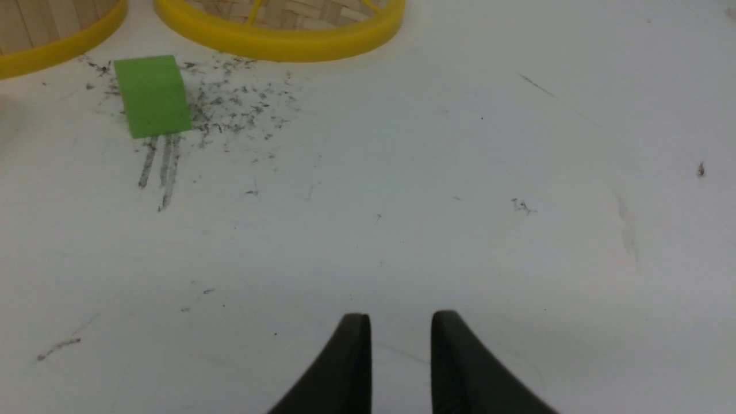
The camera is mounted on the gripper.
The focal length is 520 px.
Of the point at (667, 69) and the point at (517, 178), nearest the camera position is the point at (517, 178).
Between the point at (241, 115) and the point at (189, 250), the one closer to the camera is the point at (189, 250).
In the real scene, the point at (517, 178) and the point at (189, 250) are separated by 170 millimeters, point to point.
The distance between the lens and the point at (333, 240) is 234 millimeters.
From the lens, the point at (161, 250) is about 219 millimeters away.
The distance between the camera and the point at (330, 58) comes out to 341 millimeters.
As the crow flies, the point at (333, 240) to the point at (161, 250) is 73 millimeters.
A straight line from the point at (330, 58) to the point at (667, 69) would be 253 millimeters long.
